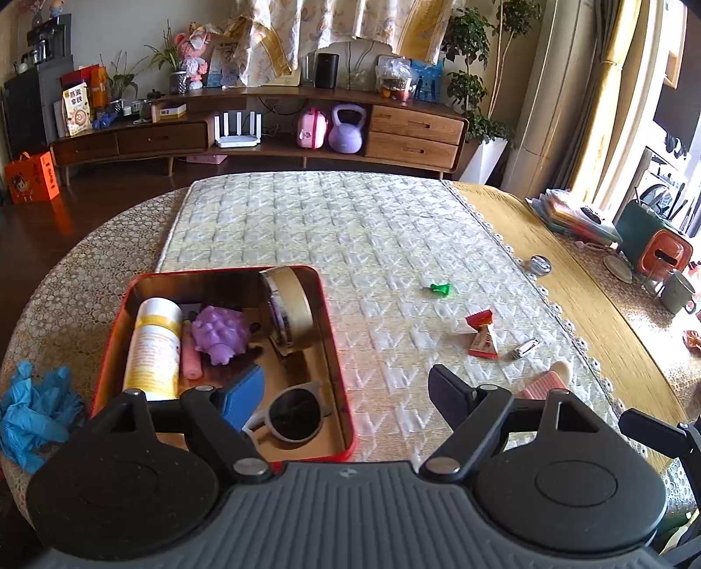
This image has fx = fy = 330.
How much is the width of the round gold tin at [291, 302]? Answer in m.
0.029 m
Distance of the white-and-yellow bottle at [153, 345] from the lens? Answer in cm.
22.7 cm
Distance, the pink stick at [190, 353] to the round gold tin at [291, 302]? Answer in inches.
4.2 in
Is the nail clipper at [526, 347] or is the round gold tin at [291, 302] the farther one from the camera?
the nail clipper
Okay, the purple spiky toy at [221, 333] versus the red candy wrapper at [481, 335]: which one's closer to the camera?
the purple spiky toy
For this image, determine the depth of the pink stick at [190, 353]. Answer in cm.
25.9 cm
